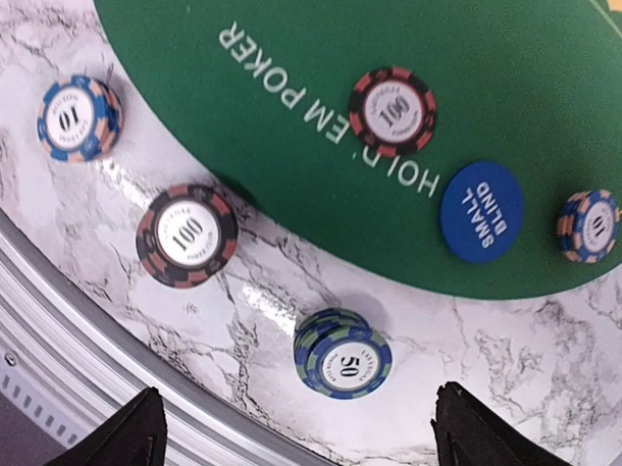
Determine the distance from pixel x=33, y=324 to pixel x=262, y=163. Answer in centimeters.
About 17.1cm.
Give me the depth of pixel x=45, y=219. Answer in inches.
About 5.8in.
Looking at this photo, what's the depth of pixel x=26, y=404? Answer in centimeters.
About 17.4cm.
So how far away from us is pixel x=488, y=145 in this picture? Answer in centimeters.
About 15.2cm.
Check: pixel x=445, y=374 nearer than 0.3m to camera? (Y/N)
Y.
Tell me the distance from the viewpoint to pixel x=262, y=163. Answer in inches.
About 5.8in.
